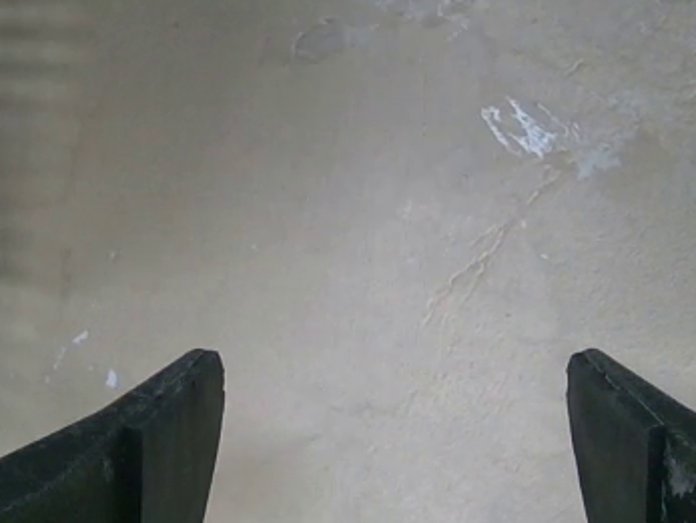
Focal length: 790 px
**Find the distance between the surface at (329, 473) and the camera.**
Roughly 26.7 centimeters

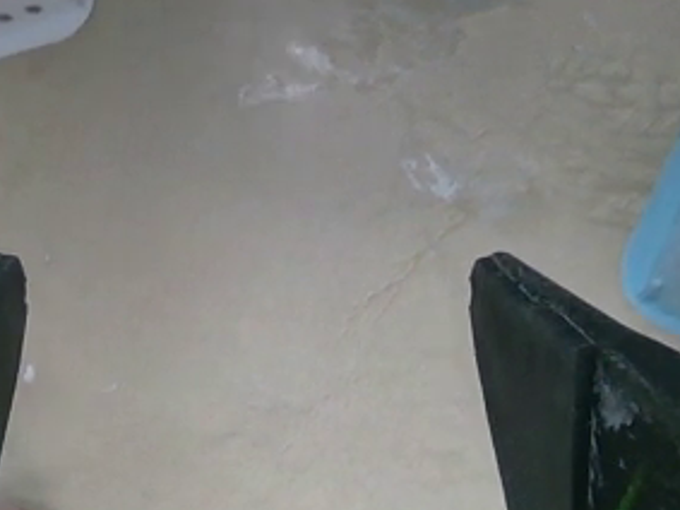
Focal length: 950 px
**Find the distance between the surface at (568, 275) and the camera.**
Roughly 34.5 centimeters

